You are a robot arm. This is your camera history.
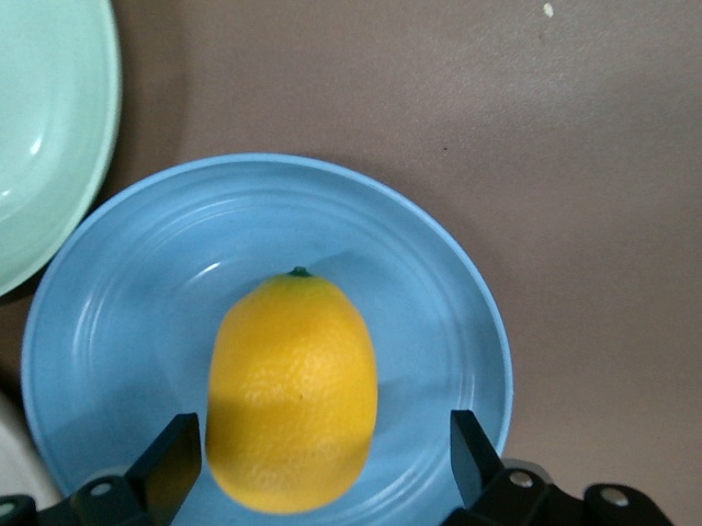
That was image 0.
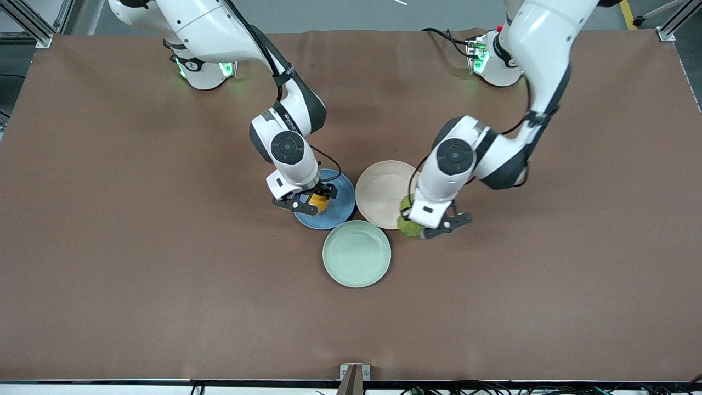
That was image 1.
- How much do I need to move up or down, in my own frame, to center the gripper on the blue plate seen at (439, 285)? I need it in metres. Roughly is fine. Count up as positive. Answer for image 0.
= 0.05
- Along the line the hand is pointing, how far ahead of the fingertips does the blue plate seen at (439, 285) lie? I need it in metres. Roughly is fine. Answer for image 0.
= 0.01
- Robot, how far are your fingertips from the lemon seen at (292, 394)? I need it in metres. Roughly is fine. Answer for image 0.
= 0.04
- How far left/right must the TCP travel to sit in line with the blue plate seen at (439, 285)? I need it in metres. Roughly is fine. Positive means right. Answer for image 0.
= 0.04
